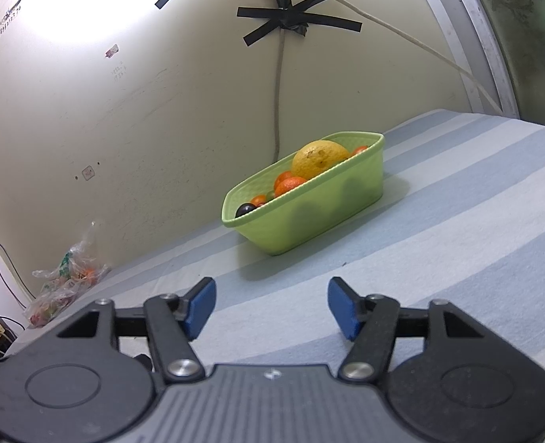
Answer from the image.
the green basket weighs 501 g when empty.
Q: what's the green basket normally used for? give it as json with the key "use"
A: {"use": "holding or carrying things"}
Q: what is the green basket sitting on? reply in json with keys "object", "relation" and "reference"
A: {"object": "green basket", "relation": "on", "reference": "striped surface"}
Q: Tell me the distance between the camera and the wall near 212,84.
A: Looks like 47.1 cm.
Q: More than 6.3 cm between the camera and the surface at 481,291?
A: yes
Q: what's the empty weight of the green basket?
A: 501 g
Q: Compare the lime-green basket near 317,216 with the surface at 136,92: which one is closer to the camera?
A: That's the lime-green basket near 317,216.
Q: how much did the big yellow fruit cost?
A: the photo doesn't show what it cost, so i can't tell.
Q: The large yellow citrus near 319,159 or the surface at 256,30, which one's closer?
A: Looks like the large yellow citrus near 319,159.
